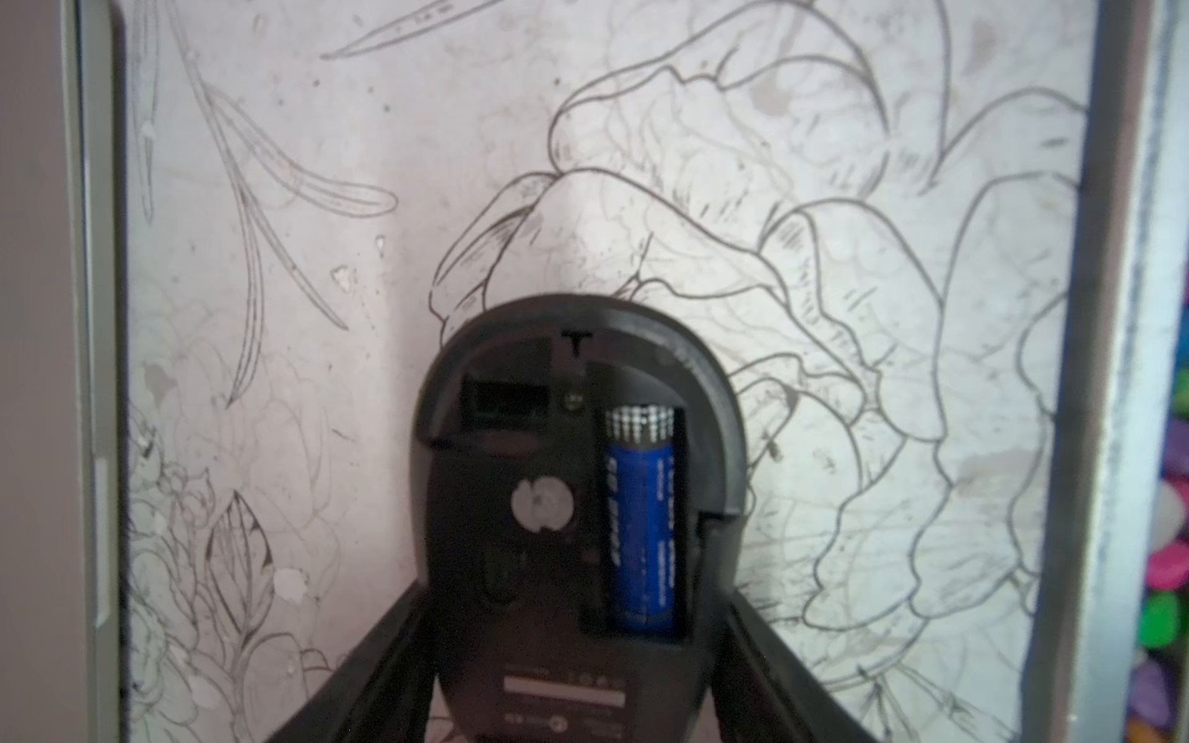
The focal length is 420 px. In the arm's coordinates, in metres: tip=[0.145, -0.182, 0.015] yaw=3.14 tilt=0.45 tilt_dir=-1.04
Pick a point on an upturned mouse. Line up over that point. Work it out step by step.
Upturned mouse: pixel (489, 515)
Going straight down, the gripper lands at: (575, 600)
Gap right in the image: about -0.008 m
Gap up in the image: about 0.030 m
Image right, in the arm's axes = (cos(yaw), sin(yaw)) = (cos(3.14), sin(3.14)) = (-1.000, 0.002)
Image up, in the arm's axes = (-sin(yaw), cos(yaw)) = (-0.002, -1.000)
Move = gap right * image right + gap up * image up = -0.008 * (-1.000, 0.002) + 0.030 * (-0.002, -1.000) = (0.008, -0.030) m
Target = tip + move = (0.145, -0.182) + (0.008, -0.030) = (0.153, -0.212) m
Distance to move = sqrt(0.008^2 + (-0.030)^2) = 0.031 m
Lined up before moving (within 0.02 m)? 0.031 >= 0.02, so no
